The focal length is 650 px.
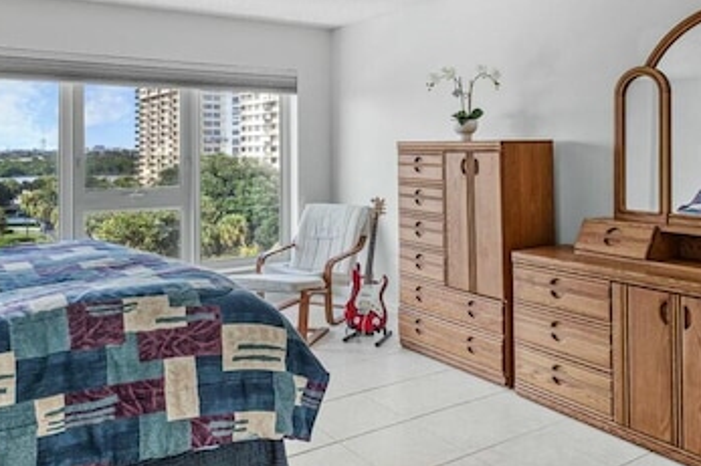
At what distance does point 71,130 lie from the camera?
14.6 feet

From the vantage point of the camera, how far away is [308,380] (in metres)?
2.28

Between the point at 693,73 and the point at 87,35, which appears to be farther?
the point at 87,35

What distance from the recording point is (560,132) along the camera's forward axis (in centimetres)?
371

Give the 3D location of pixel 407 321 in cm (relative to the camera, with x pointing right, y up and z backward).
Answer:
(36, -55, -429)

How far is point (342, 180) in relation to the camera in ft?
18.0

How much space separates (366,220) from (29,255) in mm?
2322

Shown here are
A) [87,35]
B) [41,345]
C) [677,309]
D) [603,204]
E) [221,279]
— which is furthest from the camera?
[87,35]

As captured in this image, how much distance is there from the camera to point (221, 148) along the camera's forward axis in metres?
5.15

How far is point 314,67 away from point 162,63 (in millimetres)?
1325

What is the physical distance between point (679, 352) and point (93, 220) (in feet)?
12.2

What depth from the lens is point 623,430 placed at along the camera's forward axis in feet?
9.89

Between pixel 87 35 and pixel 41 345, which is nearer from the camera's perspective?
pixel 41 345

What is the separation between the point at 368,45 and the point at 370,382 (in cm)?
267

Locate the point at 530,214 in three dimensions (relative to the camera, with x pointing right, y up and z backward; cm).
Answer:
(100, 11, -368)

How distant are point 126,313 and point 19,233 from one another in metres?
2.84

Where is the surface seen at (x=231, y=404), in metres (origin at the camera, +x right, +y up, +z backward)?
(-0.38, -0.53, -2.10)

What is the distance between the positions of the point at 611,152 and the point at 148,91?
325cm

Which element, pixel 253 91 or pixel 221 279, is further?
pixel 253 91

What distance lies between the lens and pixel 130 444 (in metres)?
1.93

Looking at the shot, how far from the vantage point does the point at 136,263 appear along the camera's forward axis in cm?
272

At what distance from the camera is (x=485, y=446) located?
2.94 m

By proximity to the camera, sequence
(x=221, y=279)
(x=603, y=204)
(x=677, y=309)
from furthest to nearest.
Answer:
(x=603, y=204) > (x=677, y=309) > (x=221, y=279)
